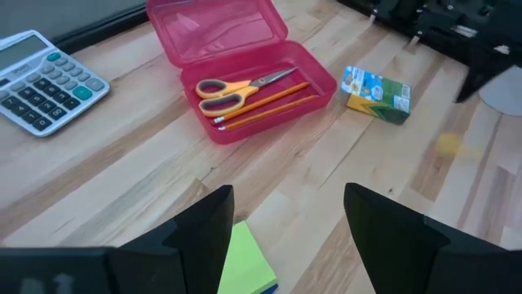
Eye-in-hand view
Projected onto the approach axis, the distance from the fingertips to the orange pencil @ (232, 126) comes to 0.280 m.
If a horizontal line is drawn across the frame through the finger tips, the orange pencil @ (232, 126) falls above it.
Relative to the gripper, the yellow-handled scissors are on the left.
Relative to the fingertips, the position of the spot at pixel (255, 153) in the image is higher.
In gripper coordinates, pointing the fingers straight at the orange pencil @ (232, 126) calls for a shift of 0.056 m to the left and 0.044 m down.
